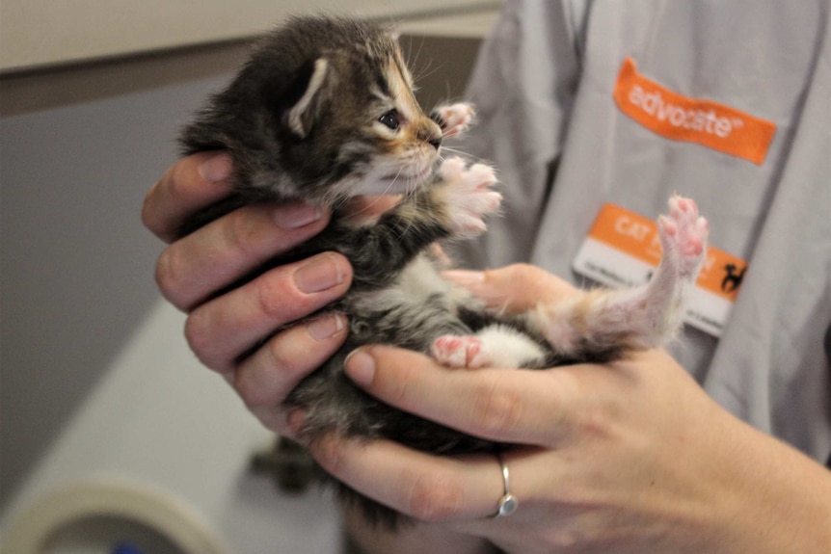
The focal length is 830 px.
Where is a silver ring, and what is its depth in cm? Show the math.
Pixel: (507, 496)
Edge pixels: (500, 454), (507, 514)
Apparent size = √((507 - 500)² + (514 - 454)²) = 60 px
Physical size ≈ 1.8 cm
Depth = focal length · physical size / apparent size = 830 · 1.8 / 60 = 24.9 cm
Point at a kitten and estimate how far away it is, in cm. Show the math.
Pixel: (400, 291)
Edge pixels: (238, 75), (554, 364)
Apparent size = √((554 - 238)² + (364 - 75)²) = 428 px
Physical size ≈ 13.1 cm
Depth = focal length · physical size / apparent size = 830 · 13.1 / 428 = 25.4 cm
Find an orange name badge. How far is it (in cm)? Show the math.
Pixel: (640, 258)
Edge pixels: (588, 235), (735, 299)
Apparent size = √((735 - 588)² + (299 - 235)²) = 160 px
Physical size ≈ 6.1 cm
Depth = focal length · physical size / apparent size = 830 · 6.1 / 160 = 31.6 cm
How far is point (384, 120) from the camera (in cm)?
23.6
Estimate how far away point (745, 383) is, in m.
0.292
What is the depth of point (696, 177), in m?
0.310
